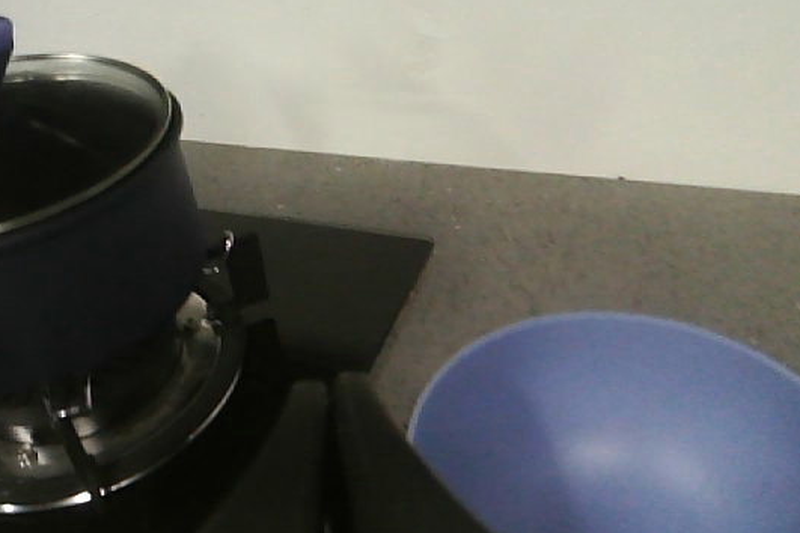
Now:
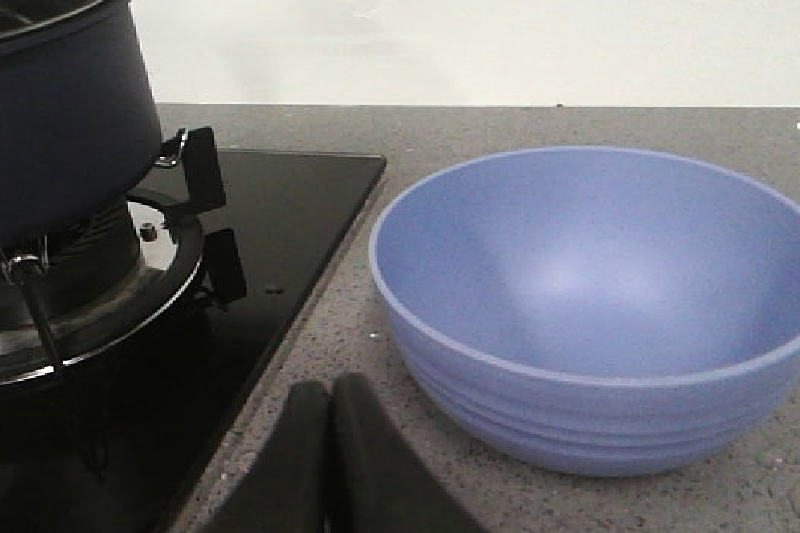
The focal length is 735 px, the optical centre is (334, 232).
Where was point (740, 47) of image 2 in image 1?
out of view
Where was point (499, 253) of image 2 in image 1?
[542, 413]
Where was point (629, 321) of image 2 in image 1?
[673, 501]
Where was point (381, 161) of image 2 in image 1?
[429, 245]
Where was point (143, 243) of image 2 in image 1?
[186, 339]
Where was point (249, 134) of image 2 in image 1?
[296, 192]
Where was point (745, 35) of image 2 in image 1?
out of view
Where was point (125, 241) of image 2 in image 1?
[168, 349]
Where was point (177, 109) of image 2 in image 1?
[224, 152]
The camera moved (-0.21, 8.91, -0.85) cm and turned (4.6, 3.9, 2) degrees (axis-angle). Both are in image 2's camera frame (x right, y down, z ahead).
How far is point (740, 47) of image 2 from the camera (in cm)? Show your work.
In image 1: out of view, so can't triangulate
Depth ≈ 49.5 cm
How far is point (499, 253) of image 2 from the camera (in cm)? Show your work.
In image 1: (542, 413)
Lens distortion: small
Corrected for the turn = (542, 413) rotated by (-4.6, -3.9, -2) degrees = (500, 467)
Shift in y = 467 - 253 = 214 px
Pixels from centre = 467 - 232 = 235 px
Depth = (focal length * move down - pixels from centre * move ahead) / shift = (735 * 8.91 - 235 * (-0.85)) / 214 = (6548.85 - (-199.75)) / 214 = 6748.6 / 214 = 31.5 cm
